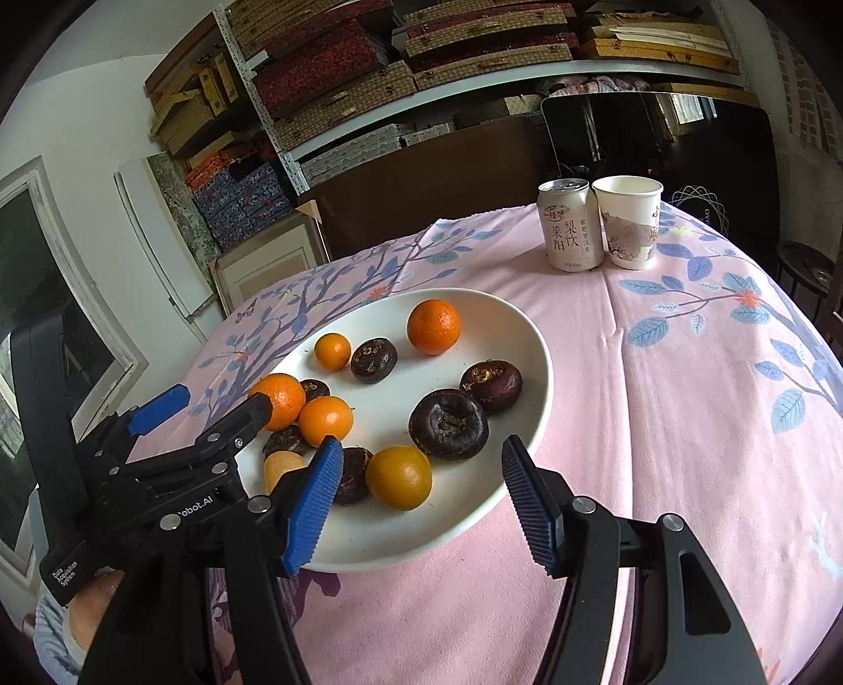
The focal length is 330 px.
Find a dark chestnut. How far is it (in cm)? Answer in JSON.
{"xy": [448, 424], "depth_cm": 18.1}
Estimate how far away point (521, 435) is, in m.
0.17
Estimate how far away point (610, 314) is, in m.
0.24
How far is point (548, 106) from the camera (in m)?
0.68
